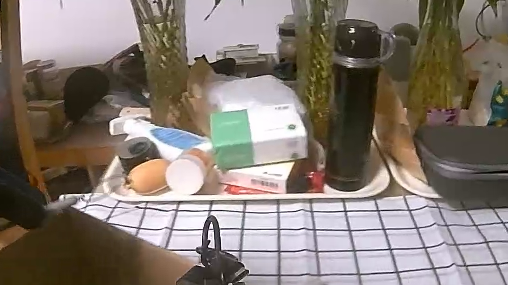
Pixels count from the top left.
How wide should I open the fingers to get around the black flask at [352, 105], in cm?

Roughly 5.7 cm

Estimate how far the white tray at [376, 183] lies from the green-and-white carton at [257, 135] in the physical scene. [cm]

Roughly 19.4 cm

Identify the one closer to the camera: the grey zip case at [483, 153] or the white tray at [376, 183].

The grey zip case

